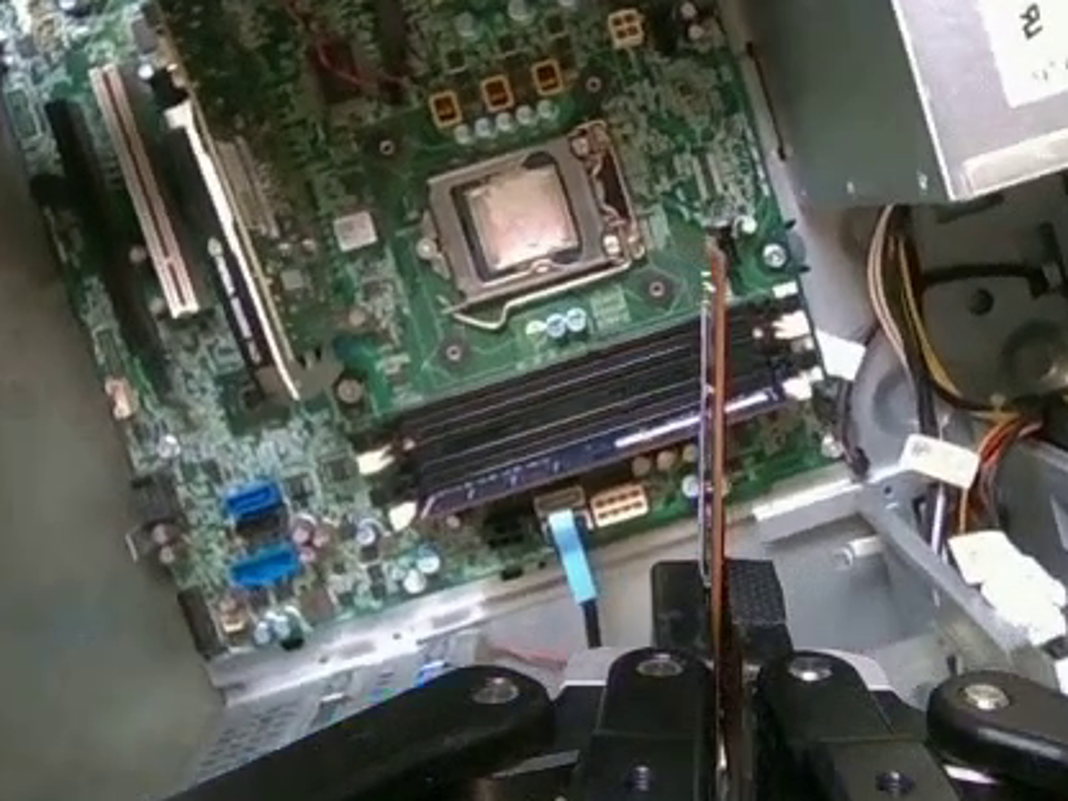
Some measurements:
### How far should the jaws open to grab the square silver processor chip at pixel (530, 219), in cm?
4.7 cm

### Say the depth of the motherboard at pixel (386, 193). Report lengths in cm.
35.5 cm

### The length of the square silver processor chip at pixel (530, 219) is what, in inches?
2.6 in

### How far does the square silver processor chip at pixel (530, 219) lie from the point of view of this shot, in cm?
35.2 cm

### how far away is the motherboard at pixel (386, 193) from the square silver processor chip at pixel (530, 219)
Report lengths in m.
0.051 m

